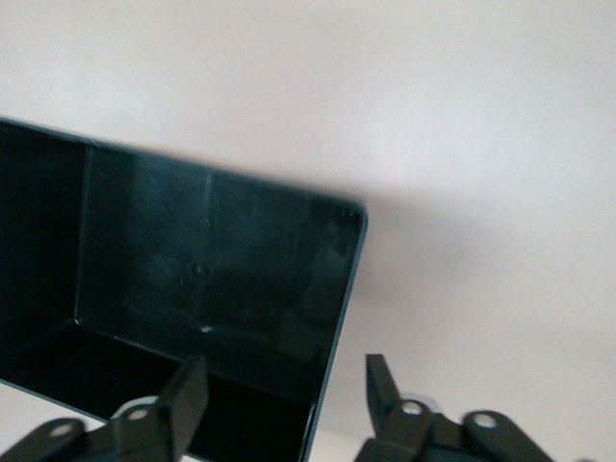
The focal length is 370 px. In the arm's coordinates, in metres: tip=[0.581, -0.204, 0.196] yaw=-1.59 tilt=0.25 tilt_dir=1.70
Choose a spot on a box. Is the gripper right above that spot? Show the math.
Box: pixel (144, 260)
Spot straight below the gripper: (347, 264)
Offset right in the image ≈ -0.223 m
Offset up in the image ≈ -0.007 m
Image right, in the arm's axes = (cos(yaw), sin(yaw)) = (cos(-1.59), sin(-1.59)) = (-0.019, -1.000)
Image up, in the arm's axes = (-sin(yaw), cos(yaw)) = (1.000, -0.019)
Move = offset right × image right + offset up × image up = -0.223 × (-0.019, -1.000) + (-0.007) × (1.000, -0.019) = (-0.003, 0.223) m
Goal = tip + move = (0.581, -0.204) + (-0.003, 0.223) = (0.578, 0.019) m
Distance to move = √((-0.003)² + 0.223²) = 0.223 m
Lined up (within 0.02 m)? 0.223 ≥ 0.02, so no
